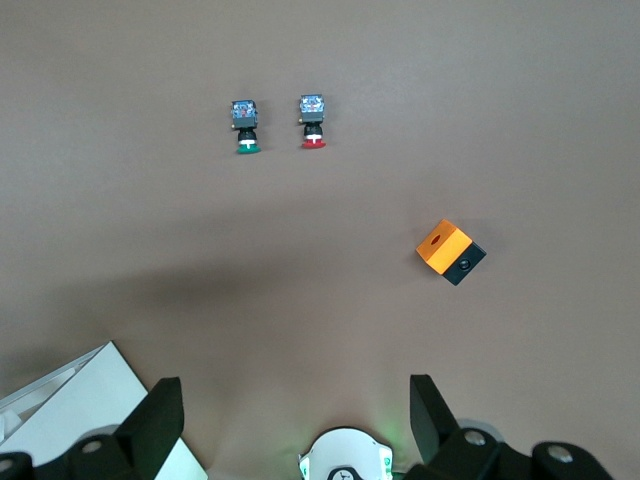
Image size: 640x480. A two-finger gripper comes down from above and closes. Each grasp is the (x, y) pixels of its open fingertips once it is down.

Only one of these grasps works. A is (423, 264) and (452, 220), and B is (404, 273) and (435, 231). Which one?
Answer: A

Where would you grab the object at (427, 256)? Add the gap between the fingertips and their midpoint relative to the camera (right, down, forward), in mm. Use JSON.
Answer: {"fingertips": [[428, 269], [476, 238]], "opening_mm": 90, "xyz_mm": [211, 20, 629]}

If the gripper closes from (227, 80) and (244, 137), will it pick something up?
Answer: No

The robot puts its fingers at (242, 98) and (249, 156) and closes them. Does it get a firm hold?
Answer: Yes

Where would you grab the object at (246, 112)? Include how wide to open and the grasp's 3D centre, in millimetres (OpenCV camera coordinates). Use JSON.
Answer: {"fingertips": [[230, 128], [265, 126]], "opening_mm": 56, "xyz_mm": [-120, -182, 618]}

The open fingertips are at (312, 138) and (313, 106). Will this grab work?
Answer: No

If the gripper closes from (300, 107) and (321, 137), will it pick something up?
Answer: No

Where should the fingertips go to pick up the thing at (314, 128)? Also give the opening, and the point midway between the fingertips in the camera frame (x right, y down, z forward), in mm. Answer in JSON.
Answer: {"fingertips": [[293, 123], [329, 121]], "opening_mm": 56, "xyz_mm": [-17, -190, 616]}

